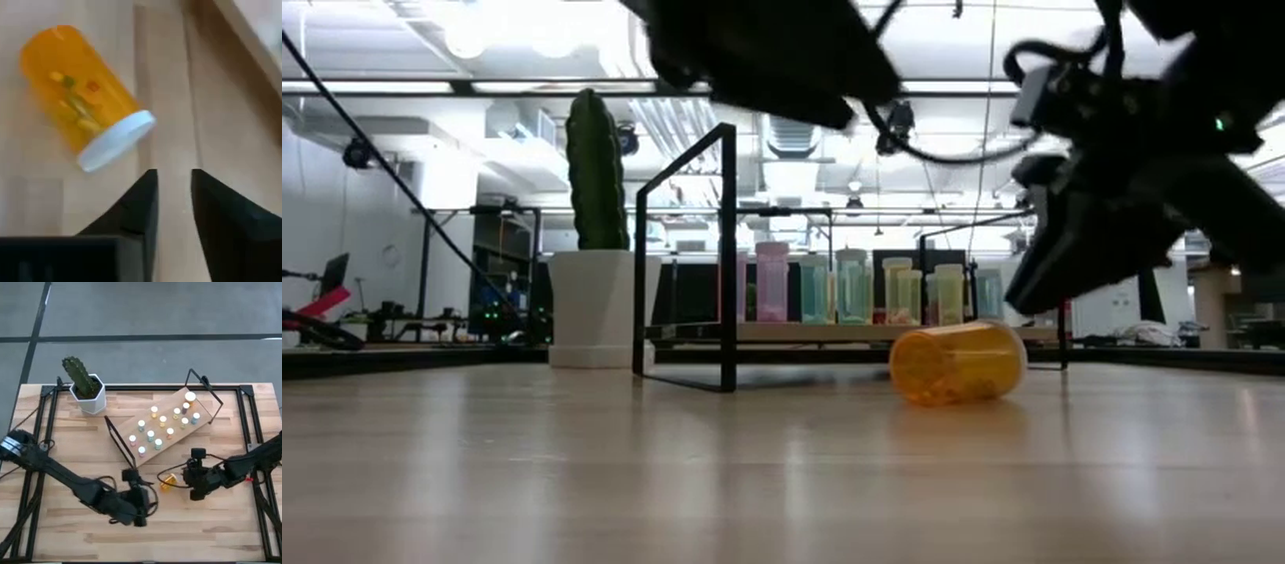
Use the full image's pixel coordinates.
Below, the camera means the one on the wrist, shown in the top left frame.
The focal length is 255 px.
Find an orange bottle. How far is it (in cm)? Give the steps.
Position in the image: (80, 105)
Edges: (51, 119), (109, 68)
Size in pixels = √((109 − 51)² + (119 − 68)²) = 77 px
True size ≈ 4.0 cm
Depth = focal length × true size / size in pixels = 255 × 4.0 / 77 = 13.2 cm
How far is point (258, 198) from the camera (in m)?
0.188
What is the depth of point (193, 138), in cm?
18.2
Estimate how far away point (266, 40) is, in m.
0.172
